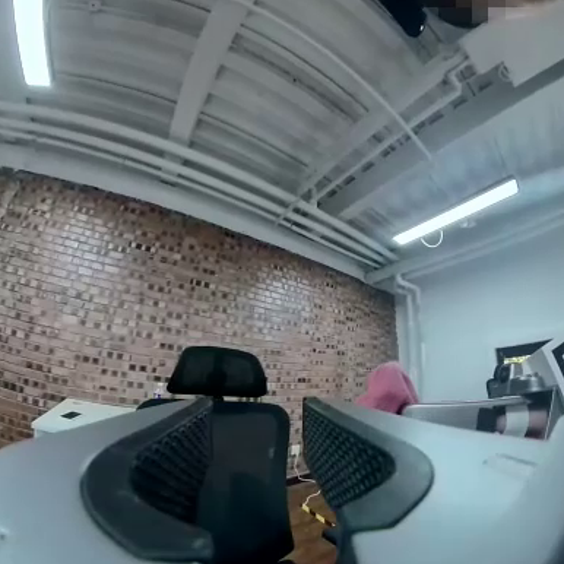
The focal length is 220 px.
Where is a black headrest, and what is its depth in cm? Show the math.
Position in the image: (214, 371)
Edge pixels: (216, 396), (220, 348)
Apparent size = sqrt((220 - 216)^2 + (396 - 348)^2) = 48 px
Actual size: about 16.8 cm
Distance = focal length * actual size / apparent size = 220 * 16.8 / 48 = 77.0 cm
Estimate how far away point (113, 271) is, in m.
1.407
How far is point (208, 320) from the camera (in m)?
1.671
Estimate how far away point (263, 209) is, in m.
1.870
